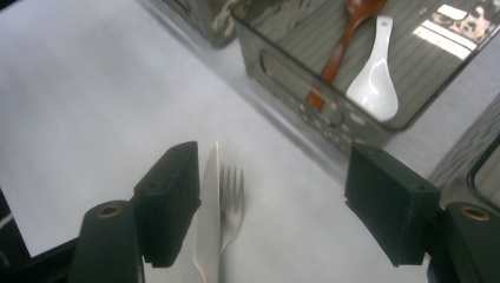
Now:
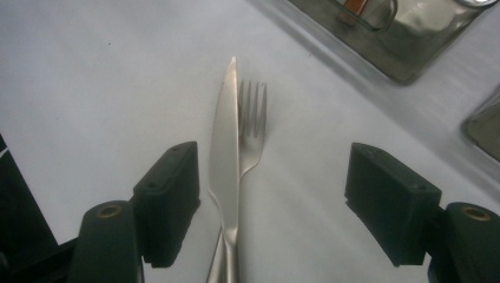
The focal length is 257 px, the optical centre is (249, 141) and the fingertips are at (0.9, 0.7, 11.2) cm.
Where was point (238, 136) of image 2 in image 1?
[220, 210]
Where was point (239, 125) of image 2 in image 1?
[221, 201]
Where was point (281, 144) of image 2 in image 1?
[259, 218]
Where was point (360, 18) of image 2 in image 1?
[319, 113]
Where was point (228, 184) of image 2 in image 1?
[210, 258]
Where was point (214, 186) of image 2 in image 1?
[197, 261]
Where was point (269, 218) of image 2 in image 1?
out of view
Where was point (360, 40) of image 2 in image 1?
[321, 128]
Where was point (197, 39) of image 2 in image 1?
[186, 119]
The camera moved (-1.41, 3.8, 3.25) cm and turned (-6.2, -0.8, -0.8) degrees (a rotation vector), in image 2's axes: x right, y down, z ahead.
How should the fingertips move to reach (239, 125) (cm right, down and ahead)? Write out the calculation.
Same point in image 1: (221, 201)
Lens distortion: small
Corrected for the turn = (221, 201) rotated by (6.2, 0.8, 0.8) degrees = (224, 172)
Parallax in y = 172 - 125 = 47 px
Pixels from centre = 172 - 141 = 31 px
Depth = (focal length · move down - pixels from centre · move ahead) / parallax = (257 · 3.8 - 31 · 3.25) / 47 = (976.6 - 100.75) / 47 = 875.85 / 47 = 18.6 cm
Right of the camera = (x - centre x) · depth / focal length = (239 - 249) · 18.6 / 257 = -0.7 cm
Down from the camera = (y - centre y) · depth / focal length = (125 - 141) · 18.6 / 257 = -1.2 cm
Offset = (right, down, depth) - fingertips = (-0.7, -1.2, 18.6) - (0.9, 0.7, 11.2) = (-1.6, -1.9, 7.4) cm
Would the fingertips close on that exact spot? no
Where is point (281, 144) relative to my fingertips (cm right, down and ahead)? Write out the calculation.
Same point in image 1: (259, 218)
Lens distortion: small
Corrected for the turn = (259, 218) rotated by (6.2, 0.8, 0.8) degrees = (261, 189)
Parallax in y = 189 - 144 = 45 px
Pixels from centre = 189 - 141 = 48 px
Depth = (focal length · move down - pixels from centre · move ahead) / parallax = (257 · 3.8 - 48 · 3.25) / 45 = (976.6 - 156) / 45 = 820.6 / 45 = 18.2 cm
Right of the camera = (x - centre x) · depth / focal length = (281 - 249) · 18.2 / 257 = 2.3 cm
Down from the camera = (y - centre y) · depth / focal length = (144 - 141) · 18.2 / 257 = 0.2 cm
Offset = (right, down, depth) - fingertips = (2.3, 0.2, 18.2) - (0.9, 0.7, 11.2) = (1.4, -0.5, 7.0) cm
Would the fingertips close on that exact spot? no
